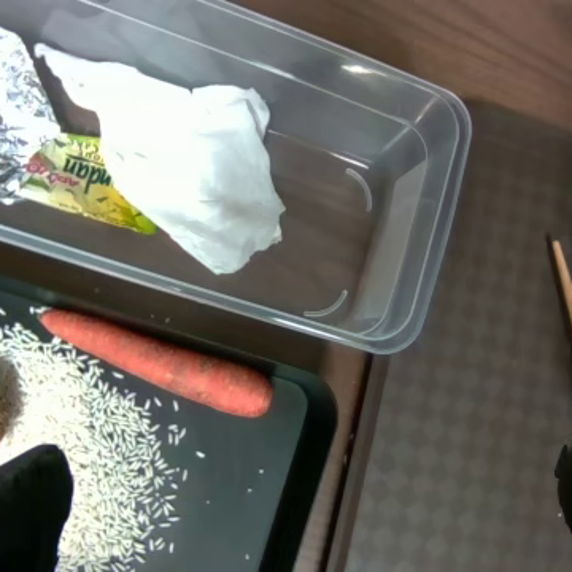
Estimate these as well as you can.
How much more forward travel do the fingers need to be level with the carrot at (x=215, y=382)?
6.3 inches

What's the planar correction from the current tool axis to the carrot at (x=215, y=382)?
left by 2.2 inches, then down by 3.9 inches

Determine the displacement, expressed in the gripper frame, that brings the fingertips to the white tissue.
left by 3.0 inches, then up by 0.5 inches, then forward by 8.8 inches

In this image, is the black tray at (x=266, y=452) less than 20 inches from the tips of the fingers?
yes

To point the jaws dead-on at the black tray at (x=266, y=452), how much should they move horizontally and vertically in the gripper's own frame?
left by 1.2 inches, then down by 6.0 inches

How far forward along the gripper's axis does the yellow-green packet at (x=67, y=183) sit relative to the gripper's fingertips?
8.5 inches

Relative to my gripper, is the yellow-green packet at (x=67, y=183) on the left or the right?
left

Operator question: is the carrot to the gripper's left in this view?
yes

